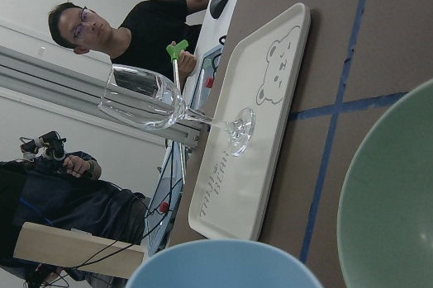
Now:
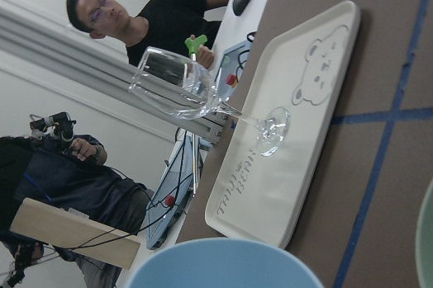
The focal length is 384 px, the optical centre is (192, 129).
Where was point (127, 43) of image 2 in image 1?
[111, 55]
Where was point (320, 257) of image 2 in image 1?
[283, 248]
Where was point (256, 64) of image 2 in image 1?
[226, 68]
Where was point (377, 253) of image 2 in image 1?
[328, 239]
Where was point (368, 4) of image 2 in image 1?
[318, 4]
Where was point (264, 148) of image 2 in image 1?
[235, 148]
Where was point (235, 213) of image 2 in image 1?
[214, 213]
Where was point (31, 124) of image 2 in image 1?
[22, 147]
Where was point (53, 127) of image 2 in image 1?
[44, 148]
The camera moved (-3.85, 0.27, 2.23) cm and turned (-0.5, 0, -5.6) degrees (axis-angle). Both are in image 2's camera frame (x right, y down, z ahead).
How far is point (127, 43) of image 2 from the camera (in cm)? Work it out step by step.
Match in image 1: (111, 55)
Lens distortion: small
Without the rotation = (111, 55) rotated by (0.5, 0, 5.6) degrees = (119, 44)
Disparity in x = 119 - 127 = -8 px, too small to triangulate
Depth by eye ≈ 171.2 cm
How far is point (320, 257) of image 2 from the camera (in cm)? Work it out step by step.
Match in image 1: (283, 248)
Lens distortion: small
Without the rotation = (283, 248) rotated by (0.5, 0, 5.6) degrees = (271, 253)
Disparity in x = 271 - 320 = -49 px
Pixels from centre = 271 - 192 = 79 px
Depth = (focal length × move right - pixels from centre × move ahead) / disparity = (384 × (-3.85) - 79 × 2.23) / (-49) = (-1478.4 - 176.17) / (-49) = -1654.57 / (-49) = 33.8 cm
